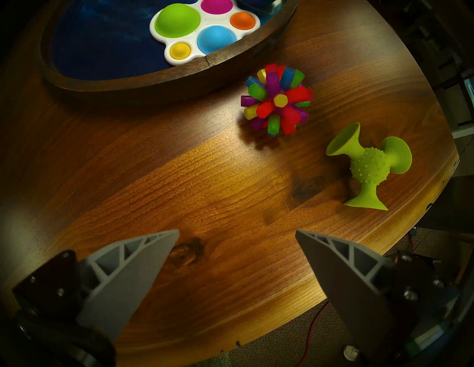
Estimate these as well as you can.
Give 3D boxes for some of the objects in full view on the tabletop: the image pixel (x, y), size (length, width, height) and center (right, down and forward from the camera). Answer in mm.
1. multicolored spiky ball: [275, 99], [68, 67, 68], [40, -84, 188] mm
2. green suction cup toy: [370, 167], [109, 93, 45], [161, -17, 208] mm

